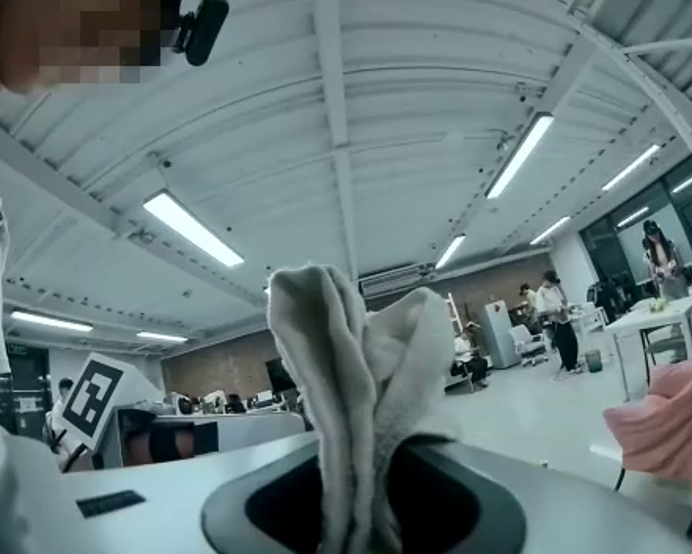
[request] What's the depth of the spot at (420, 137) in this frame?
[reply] Approx. 2.04 metres
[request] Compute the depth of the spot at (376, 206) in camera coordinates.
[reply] Approx. 2.94 metres
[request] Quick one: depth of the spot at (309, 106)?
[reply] Approx. 1.59 metres
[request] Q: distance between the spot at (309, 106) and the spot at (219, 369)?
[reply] Approx. 5.38 metres
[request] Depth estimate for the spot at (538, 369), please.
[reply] Approx. 3.36 metres
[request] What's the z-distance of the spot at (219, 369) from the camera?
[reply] Approx. 4.93 metres
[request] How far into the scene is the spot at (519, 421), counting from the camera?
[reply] Approx. 1.90 metres
